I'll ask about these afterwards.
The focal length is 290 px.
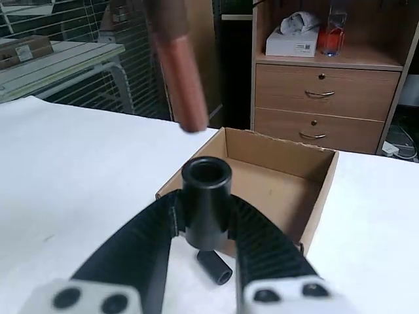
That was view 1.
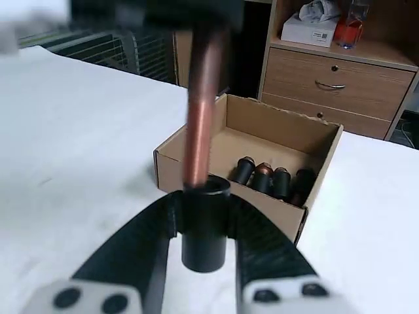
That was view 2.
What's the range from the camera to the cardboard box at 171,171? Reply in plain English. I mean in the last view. Close to 294 mm.
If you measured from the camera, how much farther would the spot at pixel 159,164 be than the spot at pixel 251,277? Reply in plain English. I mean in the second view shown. My estimate is 215 mm.
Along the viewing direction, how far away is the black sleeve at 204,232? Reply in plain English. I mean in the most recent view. About 124 mm from the camera.
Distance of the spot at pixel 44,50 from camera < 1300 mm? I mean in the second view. Yep
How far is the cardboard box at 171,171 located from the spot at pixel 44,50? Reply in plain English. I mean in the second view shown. ~562 mm
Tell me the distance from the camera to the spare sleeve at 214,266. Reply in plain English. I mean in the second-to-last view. It's roughly 271 mm from the lens.
